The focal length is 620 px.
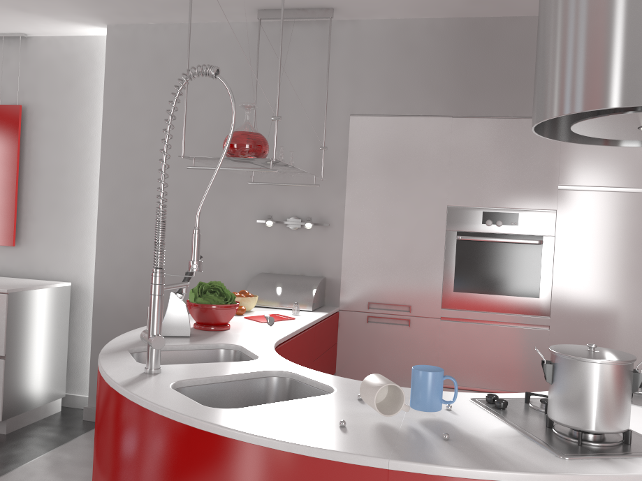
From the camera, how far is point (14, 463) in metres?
3.33

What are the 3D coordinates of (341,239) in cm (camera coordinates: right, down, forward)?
(13, -1, 371)

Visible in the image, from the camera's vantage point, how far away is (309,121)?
3753 millimetres

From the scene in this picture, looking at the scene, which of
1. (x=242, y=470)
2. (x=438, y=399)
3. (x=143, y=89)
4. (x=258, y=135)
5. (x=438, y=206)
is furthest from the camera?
(x=143, y=89)

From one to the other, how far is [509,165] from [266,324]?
1.67 m

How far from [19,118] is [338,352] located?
279 centimetres

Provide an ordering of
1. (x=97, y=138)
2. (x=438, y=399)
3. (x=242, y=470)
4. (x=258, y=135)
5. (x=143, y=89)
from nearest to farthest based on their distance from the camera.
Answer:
1. (x=242, y=470)
2. (x=438, y=399)
3. (x=258, y=135)
4. (x=143, y=89)
5. (x=97, y=138)

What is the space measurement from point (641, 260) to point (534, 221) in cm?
59

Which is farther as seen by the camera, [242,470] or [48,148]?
[48,148]

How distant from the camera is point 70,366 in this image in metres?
4.37

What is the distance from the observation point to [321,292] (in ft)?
11.9

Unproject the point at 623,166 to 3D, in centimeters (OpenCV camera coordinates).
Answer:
(165, -40, 335)

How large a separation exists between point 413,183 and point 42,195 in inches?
104

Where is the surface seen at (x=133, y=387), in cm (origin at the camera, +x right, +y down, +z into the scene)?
(-51, 40, 168)

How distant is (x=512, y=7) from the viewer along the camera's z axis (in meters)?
3.35

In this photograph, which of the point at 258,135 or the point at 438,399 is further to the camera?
the point at 258,135

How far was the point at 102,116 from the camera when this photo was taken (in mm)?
4307

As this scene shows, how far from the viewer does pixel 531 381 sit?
3.46m

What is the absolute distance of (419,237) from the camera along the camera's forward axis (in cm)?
360

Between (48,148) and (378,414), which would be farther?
(48,148)

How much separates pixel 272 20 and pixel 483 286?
2043 mm

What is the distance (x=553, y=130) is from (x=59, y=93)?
3631 mm

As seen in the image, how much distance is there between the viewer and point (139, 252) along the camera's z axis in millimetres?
4015
